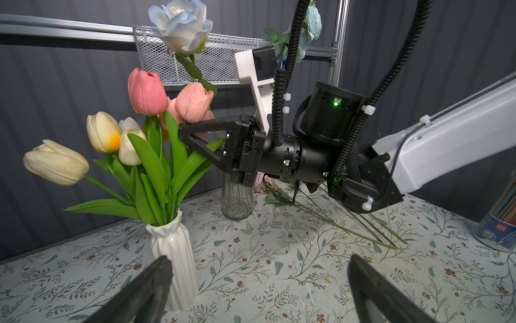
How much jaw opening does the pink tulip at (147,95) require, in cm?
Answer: Looks like 4.2 cm.
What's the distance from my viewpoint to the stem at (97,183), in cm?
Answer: The stem at (97,183) sits about 21.5 cm away.
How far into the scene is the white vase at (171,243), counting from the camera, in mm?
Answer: The camera is 276 mm from the white vase at (171,243).
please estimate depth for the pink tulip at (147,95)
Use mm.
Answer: Estimated at 218 mm.
